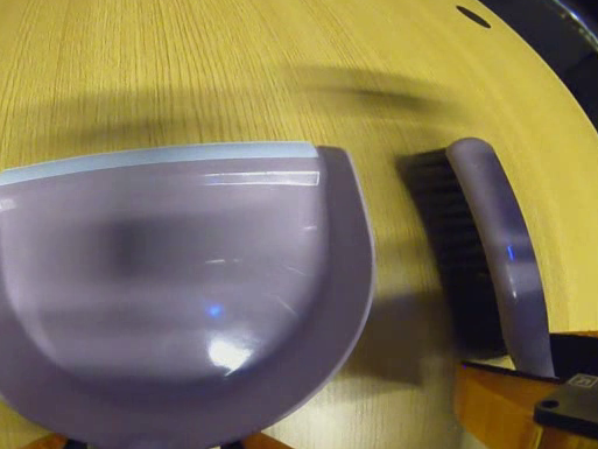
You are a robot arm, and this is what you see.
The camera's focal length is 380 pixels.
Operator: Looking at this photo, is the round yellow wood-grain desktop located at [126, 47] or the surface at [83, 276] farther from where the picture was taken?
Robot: The round yellow wood-grain desktop located at [126, 47].
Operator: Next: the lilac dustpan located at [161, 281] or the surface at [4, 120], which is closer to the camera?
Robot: The lilac dustpan located at [161, 281].
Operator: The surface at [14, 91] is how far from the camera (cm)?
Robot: 18.2 cm.
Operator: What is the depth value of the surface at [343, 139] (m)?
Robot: 0.227 m.
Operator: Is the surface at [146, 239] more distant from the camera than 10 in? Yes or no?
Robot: No.
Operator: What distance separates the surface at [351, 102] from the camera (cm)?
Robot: 24.2 cm.
